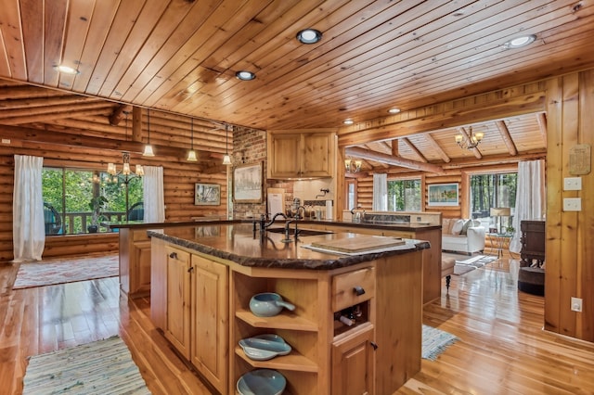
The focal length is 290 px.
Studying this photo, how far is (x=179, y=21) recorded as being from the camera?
6.67 ft

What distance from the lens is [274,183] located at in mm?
5133

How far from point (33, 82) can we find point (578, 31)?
4.83 metres

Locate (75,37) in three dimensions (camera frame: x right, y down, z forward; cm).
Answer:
(-166, -120, 219)

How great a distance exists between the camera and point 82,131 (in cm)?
691

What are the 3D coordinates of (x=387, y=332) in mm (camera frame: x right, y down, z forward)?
(577, 861, 1864)

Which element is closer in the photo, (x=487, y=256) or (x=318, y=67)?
(x=318, y=67)

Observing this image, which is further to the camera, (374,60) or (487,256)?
(487,256)

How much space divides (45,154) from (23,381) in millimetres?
6500

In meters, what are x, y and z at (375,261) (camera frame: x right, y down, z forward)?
(0.48, 0.39, 1.77)

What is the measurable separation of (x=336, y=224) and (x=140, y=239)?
267cm

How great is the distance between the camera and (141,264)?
390 centimetres

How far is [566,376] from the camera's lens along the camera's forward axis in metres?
2.11

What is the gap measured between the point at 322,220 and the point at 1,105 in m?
5.35

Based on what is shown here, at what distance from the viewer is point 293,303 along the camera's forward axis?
5.47 feet

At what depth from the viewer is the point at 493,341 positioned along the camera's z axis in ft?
8.66

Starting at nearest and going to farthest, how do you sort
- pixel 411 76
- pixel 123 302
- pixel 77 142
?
pixel 411 76, pixel 123 302, pixel 77 142

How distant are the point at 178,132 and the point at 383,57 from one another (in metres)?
6.99

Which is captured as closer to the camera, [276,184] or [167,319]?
[167,319]

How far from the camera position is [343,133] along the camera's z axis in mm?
4902

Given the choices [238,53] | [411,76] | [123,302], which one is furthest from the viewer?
[123,302]

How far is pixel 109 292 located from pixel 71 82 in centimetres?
276

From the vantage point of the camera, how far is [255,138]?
5238mm
